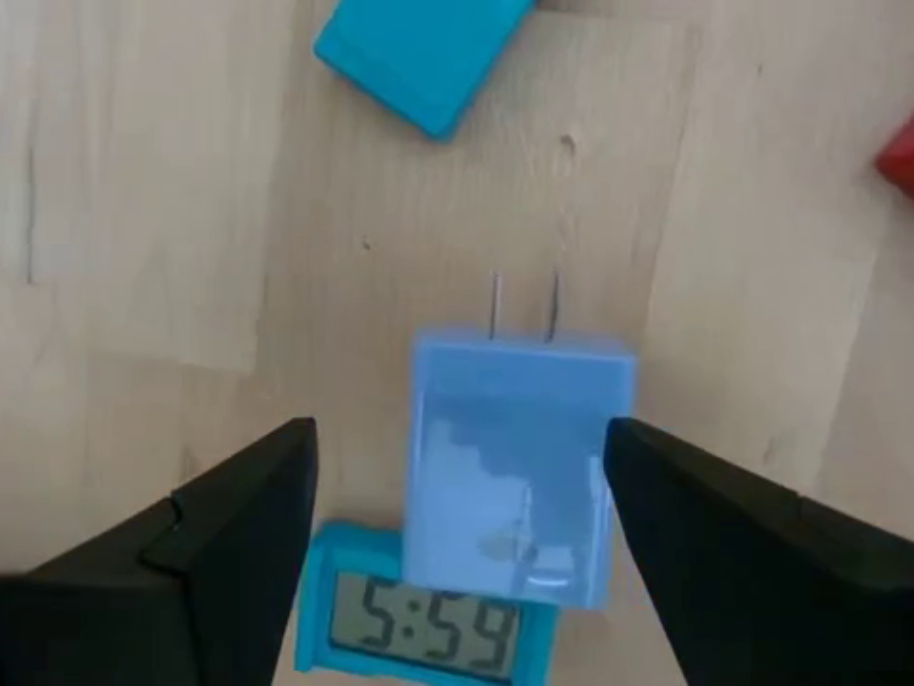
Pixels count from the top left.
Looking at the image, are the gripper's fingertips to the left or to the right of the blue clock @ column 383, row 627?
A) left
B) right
B

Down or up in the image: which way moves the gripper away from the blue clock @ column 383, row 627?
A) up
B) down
A

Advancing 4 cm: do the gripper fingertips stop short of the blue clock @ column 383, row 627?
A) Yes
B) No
B

